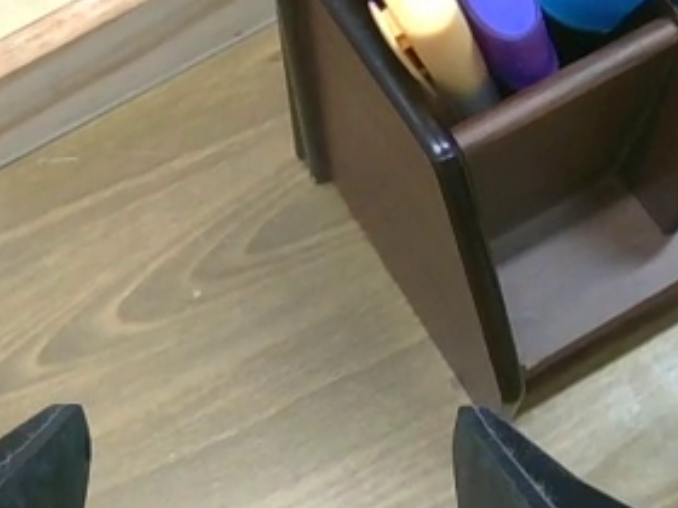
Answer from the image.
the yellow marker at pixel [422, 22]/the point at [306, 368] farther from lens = The point at [306, 368].
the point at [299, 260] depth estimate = 37.5 cm.
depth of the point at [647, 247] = 31.8 cm.
